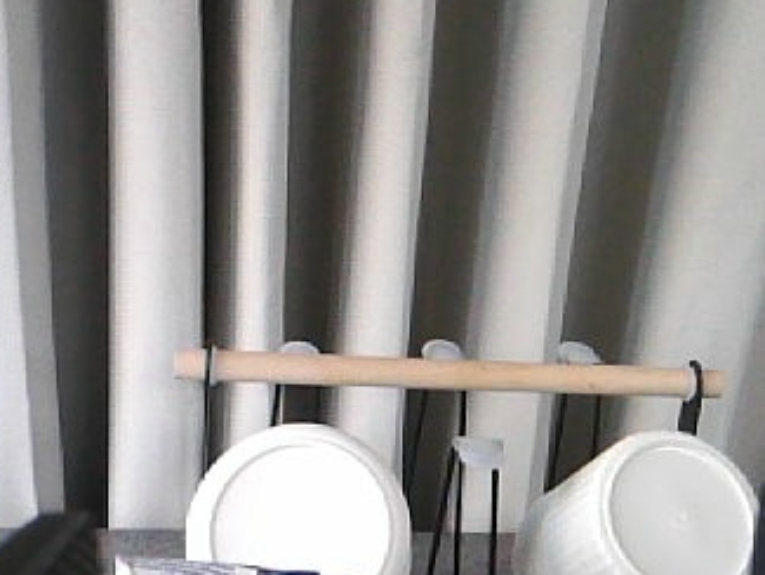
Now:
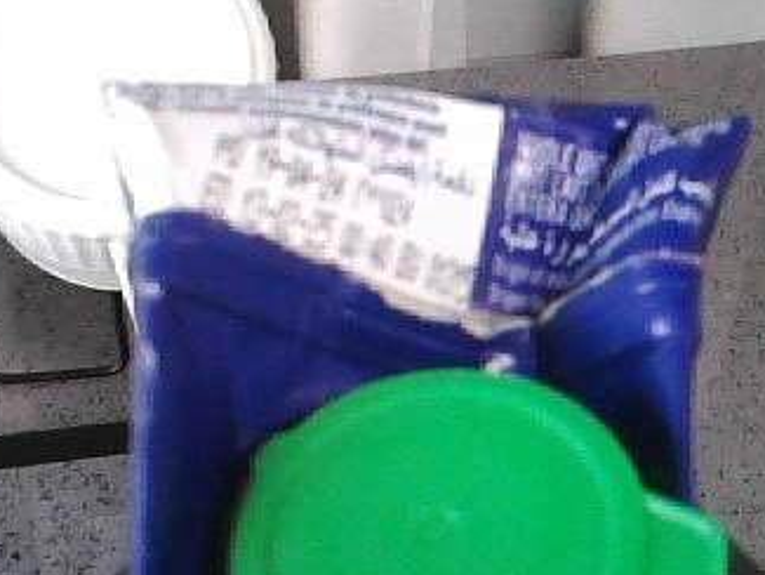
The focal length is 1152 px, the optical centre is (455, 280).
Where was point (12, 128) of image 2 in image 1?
[639, 547]
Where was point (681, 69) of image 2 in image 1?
out of view
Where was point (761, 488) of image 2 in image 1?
out of view
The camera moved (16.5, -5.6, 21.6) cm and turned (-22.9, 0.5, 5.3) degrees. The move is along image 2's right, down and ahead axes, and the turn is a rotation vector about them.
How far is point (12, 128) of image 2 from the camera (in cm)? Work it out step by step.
Match in image 1: (639, 547)
Lens distortion: small
Corrected for the turn = (639, 547) rotated by (22.9, -0.5, -5.3) degrees = (629, 63)
Parallax in x = 629 - 12 = 617 px
Pixels from centre = 629 - 455 = 174 px
Depth = (focal length * move right - pixels from centre * move ahead) / parallax = (1152 * 16.5 - 174 * 21.6) / 617 = (19008 - 3758.4) / 617 = 15249.6 / 617 = 24.7 cm
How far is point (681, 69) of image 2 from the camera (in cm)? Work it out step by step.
Match in image 1: out of view, so can't triangulate
Depth ~ 53.4 cm
